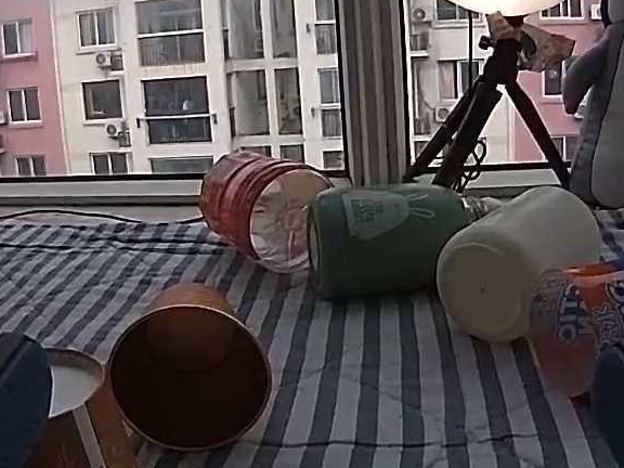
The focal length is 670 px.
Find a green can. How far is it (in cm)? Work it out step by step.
Location: (372, 241)
Endpoints: (398, 184), (408, 291)
Apparent size = sqrt((408 - 398)**2 + (291 - 184)**2) = 107 px
Physical size ~ 7.4 cm
Distance from the camera = focal length * physical size / apparent size = 670 * 7.4 / 107 = 46.3 cm
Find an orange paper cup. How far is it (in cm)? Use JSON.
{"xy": [192, 378], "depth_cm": 32.0}
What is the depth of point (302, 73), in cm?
77.6
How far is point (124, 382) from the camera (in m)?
0.297
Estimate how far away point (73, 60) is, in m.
0.811
